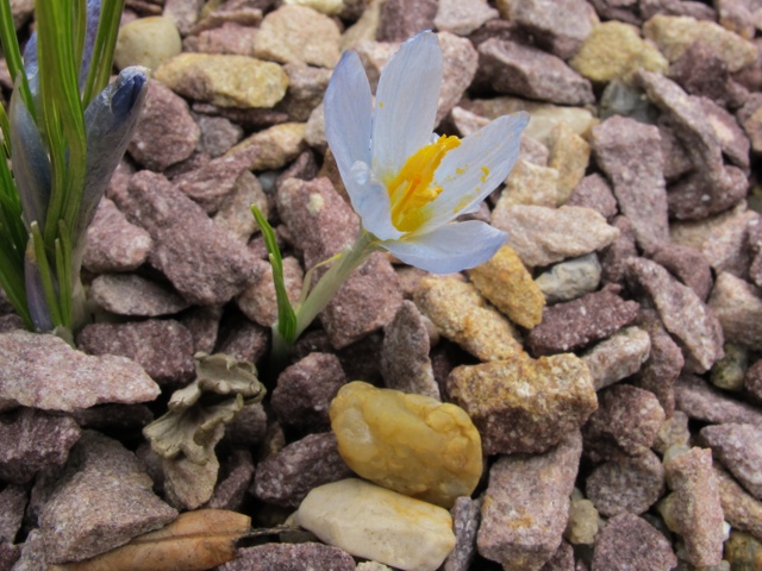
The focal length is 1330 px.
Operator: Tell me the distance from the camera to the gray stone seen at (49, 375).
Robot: Looks like 0.257 meters.
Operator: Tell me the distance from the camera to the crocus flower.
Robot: Looks like 0.250 meters.
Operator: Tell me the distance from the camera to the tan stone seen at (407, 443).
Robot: Looks like 0.258 meters.
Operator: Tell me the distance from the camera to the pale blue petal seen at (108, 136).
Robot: Looks like 0.240 meters.
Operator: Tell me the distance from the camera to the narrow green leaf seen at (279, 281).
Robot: Looks like 0.261 meters.
